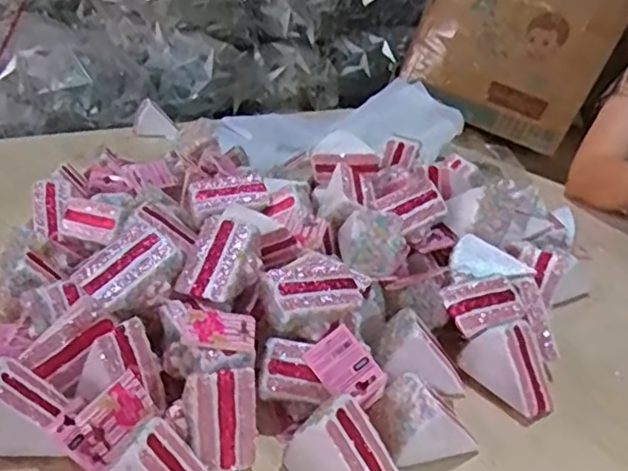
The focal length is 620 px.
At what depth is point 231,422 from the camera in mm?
465

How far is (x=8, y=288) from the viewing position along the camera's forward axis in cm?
60.4

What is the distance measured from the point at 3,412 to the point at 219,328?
0.183 metres

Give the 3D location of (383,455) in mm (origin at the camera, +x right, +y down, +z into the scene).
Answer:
(56, 177, 494)

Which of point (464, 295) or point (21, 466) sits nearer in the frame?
point (21, 466)

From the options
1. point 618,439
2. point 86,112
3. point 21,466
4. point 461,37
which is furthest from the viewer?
point 461,37

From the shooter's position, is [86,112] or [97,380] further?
[86,112]

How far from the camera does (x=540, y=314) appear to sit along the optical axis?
2.279ft

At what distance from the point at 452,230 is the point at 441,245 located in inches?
1.04

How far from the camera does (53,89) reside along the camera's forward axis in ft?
7.854

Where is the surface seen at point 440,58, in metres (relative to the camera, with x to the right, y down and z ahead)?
(0.510, -0.724, 2.699)

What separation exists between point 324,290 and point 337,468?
0.559 feet

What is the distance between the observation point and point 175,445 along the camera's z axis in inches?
17.05

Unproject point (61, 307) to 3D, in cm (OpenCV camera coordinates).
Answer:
(-23.6, 6.6, 55.4)

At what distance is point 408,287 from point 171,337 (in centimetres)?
27.4

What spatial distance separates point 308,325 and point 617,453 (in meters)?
0.308

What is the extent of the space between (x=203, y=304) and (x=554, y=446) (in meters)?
0.346

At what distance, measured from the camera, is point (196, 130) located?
95.0 cm

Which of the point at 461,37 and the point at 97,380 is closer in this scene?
the point at 97,380

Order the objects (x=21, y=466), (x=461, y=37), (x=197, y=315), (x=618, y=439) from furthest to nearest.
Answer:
(x=461, y=37)
(x=618, y=439)
(x=197, y=315)
(x=21, y=466)

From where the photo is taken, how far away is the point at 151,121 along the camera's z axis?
4.027 feet

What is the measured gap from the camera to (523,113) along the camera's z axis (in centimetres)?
266.1

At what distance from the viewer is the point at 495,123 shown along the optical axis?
2673mm
